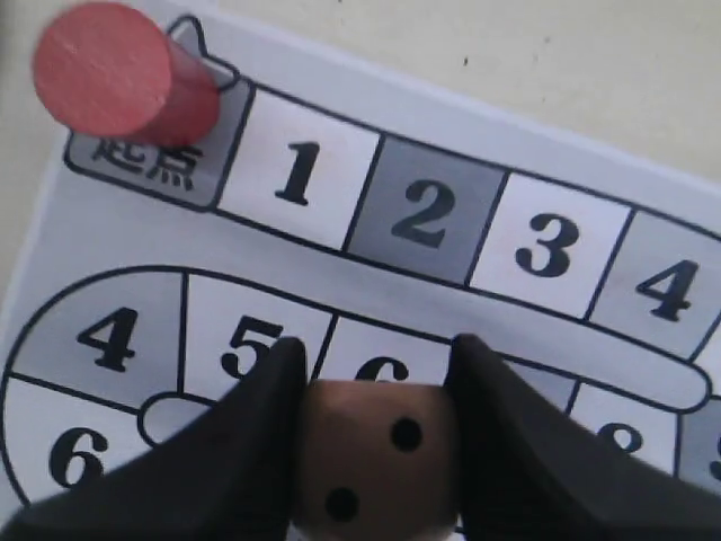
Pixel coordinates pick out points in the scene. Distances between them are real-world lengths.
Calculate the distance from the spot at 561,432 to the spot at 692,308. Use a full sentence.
Between the spot at 561,432 and the spot at 692,308, the distance is 6.2 inches.
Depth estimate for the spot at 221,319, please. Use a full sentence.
Along the camera's viewing axis, the spot at 221,319 is 7.7 inches out.
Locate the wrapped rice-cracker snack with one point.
This photo doesn't show any wrapped rice-cracker snack.
